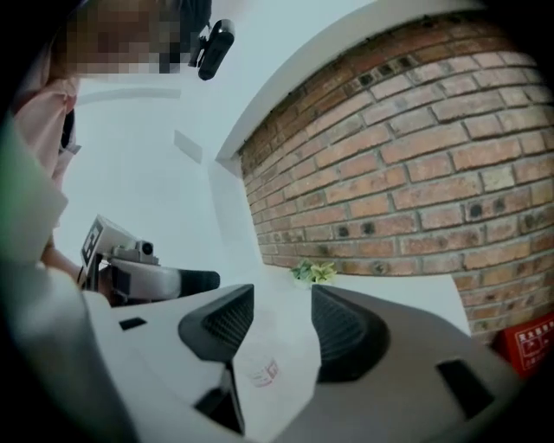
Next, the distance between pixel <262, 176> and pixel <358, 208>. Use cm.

46.2 centimetres

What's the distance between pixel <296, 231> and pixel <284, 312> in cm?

30.4 centimetres

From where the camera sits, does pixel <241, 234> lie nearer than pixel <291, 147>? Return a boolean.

false

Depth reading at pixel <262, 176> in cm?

62.5 centimetres

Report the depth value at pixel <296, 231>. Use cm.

52.6 centimetres

